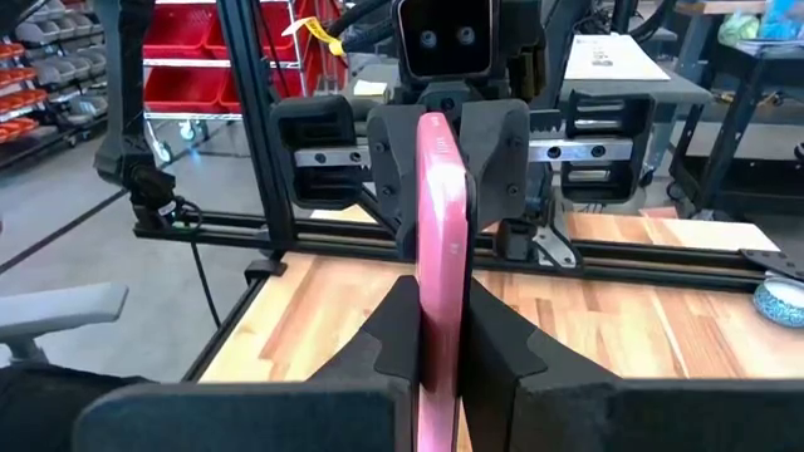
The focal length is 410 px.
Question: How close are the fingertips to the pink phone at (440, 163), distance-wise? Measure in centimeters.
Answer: 4.6 centimeters

